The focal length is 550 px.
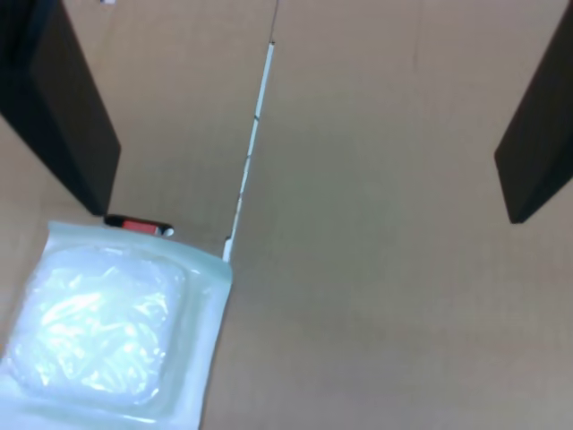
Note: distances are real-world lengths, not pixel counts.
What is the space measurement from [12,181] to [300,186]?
0.387 feet

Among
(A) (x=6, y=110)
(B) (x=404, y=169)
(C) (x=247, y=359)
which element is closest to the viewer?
(A) (x=6, y=110)

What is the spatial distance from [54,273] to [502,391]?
0.171 meters

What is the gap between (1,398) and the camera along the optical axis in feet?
0.618

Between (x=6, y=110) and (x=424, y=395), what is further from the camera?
(x=424, y=395)

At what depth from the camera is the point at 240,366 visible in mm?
207

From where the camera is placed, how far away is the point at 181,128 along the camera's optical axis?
245 mm

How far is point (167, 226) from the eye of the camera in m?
0.226

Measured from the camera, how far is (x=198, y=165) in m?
0.239

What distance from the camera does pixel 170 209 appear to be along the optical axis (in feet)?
0.752

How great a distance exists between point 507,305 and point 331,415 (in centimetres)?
8.6

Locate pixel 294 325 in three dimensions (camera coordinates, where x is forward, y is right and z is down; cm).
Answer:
(21.6, 0.2, 4.4)

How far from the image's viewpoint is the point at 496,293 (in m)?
0.231

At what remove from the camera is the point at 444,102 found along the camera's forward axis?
0.267 meters

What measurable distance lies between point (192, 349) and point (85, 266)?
48 millimetres

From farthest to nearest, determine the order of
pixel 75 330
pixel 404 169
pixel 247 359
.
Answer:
pixel 404 169 > pixel 247 359 > pixel 75 330

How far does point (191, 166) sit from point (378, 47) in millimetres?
113

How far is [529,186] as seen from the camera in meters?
0.104

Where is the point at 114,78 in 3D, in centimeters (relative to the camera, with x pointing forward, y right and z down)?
(25.2, -7.9, -6.1)

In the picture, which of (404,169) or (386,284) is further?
(404,169)

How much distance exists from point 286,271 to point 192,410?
0.063 metres

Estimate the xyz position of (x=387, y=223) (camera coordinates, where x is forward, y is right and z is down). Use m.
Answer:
(0.238, 0.042, 0.004)
